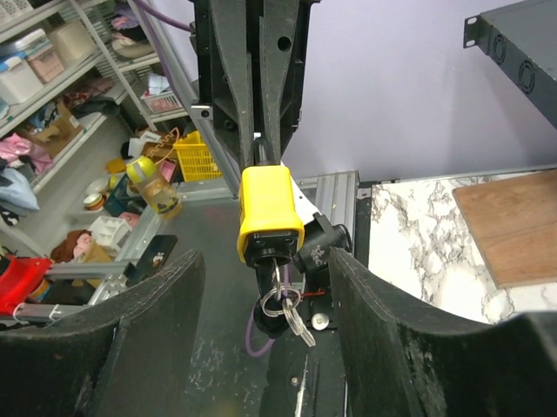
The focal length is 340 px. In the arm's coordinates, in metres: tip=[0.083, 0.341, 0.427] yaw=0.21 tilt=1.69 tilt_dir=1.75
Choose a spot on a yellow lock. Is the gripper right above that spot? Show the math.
Yellow lock: pixel (267, 208)
Where the gripper would land: (266, 255)
Gap right in the image ≈ 0.006 m
Gap up in the image ≈ 0.012 m
Image right, in the arm's axes = (cos(yaw), sin(yaw)) = (cos(0.21), sin(0.21)) = (0.978, 0.208)
Image up, in the arm's axes = (-sin(yaw), cos(yaw)) = (-0.208, 0.978)
Move = gap right · image right + gap up · image up = 0.006 · (0.978, 0.208) + 0.012 · (-0.208, 0.978) = (0.003, 0.013) m
Goal = tip + move = (0.083, 0.341) + (0.003, 0.013) = (0.086, 0.354) m
Distance to move = √(0.003² + 0.013²) = 0.013 m
Lined up (within 0.02 m)? 0.013 < 0.02, so yes
